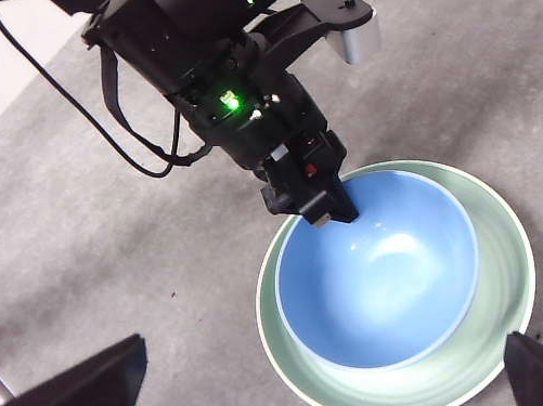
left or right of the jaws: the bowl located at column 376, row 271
Right

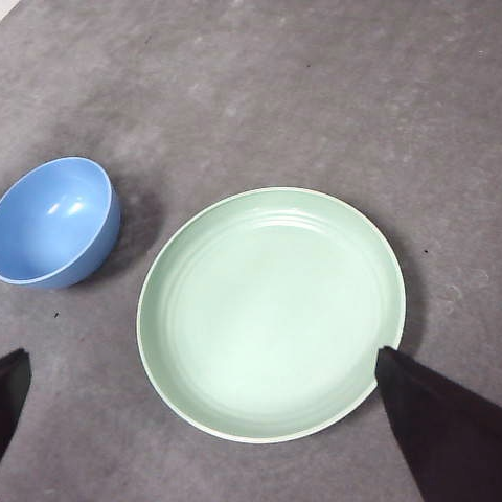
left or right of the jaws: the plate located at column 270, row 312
Right

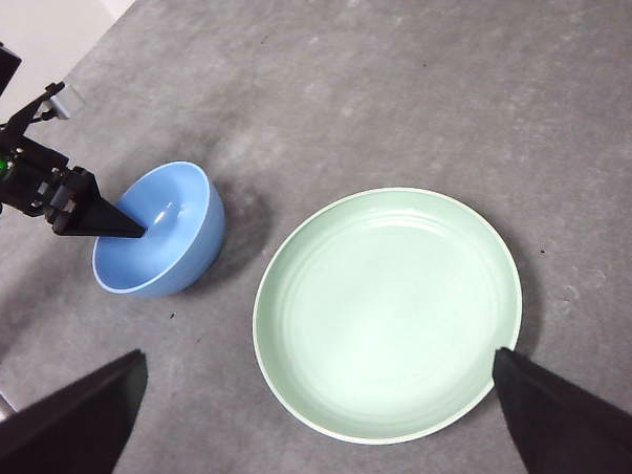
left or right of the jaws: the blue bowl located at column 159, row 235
Left

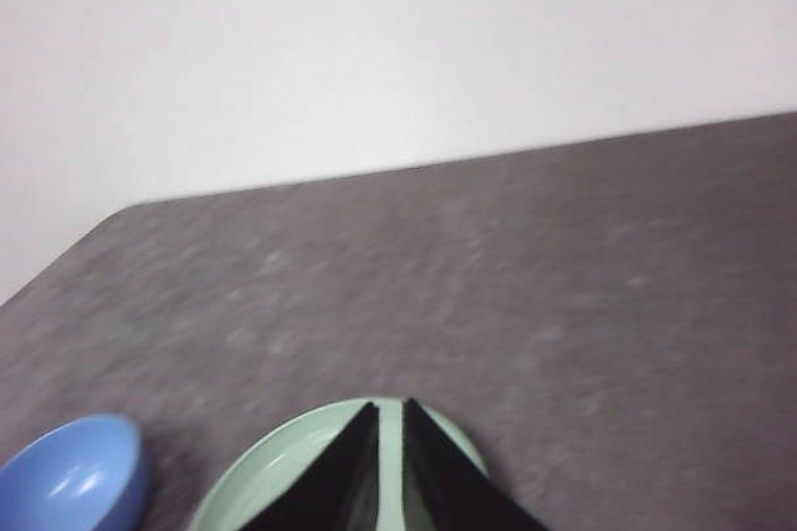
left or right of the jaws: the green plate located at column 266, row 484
Left

